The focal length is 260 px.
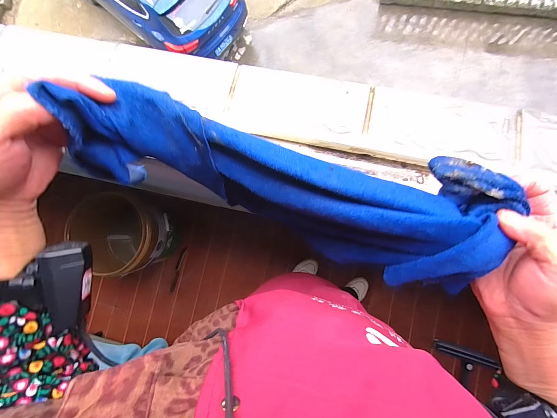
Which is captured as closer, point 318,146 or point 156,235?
point 318,146

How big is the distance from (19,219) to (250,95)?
12.08 inches

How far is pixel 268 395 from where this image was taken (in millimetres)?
167

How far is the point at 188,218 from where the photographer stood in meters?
1.280

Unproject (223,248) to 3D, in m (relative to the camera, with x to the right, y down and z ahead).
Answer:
(-0.267, 0.195, 1.270)

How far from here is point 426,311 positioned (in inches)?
45.95

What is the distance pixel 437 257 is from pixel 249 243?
1084 mm

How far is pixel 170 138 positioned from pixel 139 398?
19.2 cm

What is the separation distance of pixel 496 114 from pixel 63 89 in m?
0.485

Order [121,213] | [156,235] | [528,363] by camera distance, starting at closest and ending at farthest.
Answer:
[528,363]
[156,235]
[121,213]

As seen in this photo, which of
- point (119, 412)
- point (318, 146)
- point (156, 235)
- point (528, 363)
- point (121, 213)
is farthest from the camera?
point (121, 213)

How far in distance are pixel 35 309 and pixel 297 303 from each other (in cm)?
24.1

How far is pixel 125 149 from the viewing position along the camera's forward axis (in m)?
0.218

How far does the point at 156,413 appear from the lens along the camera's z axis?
0.541ft

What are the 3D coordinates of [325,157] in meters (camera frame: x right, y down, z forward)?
(0.064, -0.070, 0.353)

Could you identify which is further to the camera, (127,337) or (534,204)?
(127,337)

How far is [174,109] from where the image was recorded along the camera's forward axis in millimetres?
214

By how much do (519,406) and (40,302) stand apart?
1.270ft

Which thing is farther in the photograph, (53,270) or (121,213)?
(121,213)

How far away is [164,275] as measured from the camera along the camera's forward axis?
1.278m

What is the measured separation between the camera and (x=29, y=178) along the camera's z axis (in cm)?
20.2

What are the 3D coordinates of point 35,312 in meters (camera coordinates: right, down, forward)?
(-0.196, 0.083, 0.210)

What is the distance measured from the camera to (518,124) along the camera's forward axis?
35.7 centimetres
